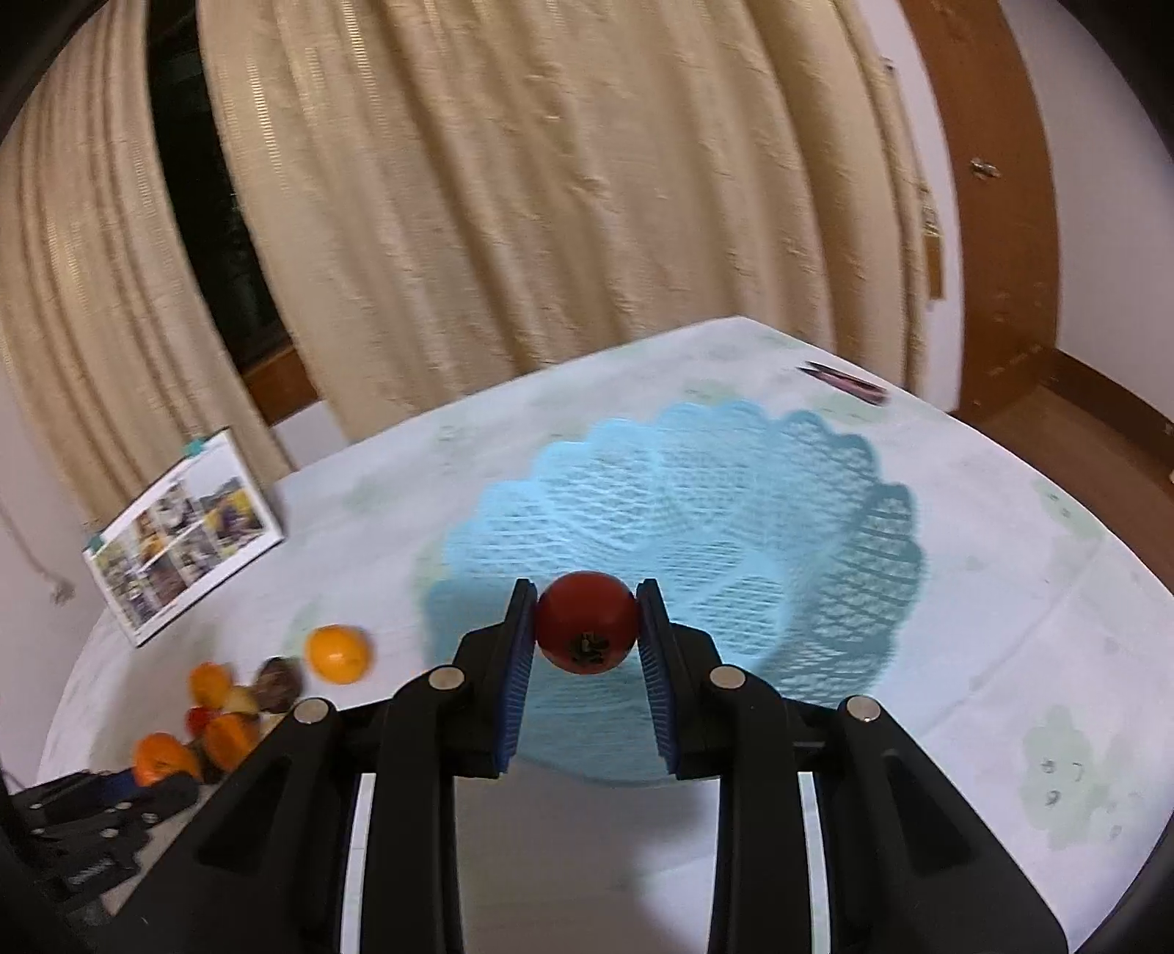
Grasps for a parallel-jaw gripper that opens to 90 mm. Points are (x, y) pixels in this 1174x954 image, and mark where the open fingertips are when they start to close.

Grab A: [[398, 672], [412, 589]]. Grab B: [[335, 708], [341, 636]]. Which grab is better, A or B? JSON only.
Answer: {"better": "B", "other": "misses"}

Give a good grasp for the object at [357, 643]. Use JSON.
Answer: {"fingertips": [[337, 712], [354, 627]]}

